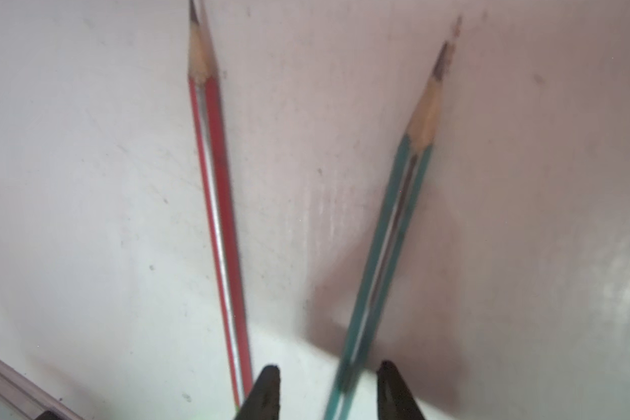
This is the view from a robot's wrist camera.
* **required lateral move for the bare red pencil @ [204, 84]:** left
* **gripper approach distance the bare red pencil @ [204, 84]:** 33 mm
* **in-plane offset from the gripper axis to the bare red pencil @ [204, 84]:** left: 36 mm, up: 70 mm
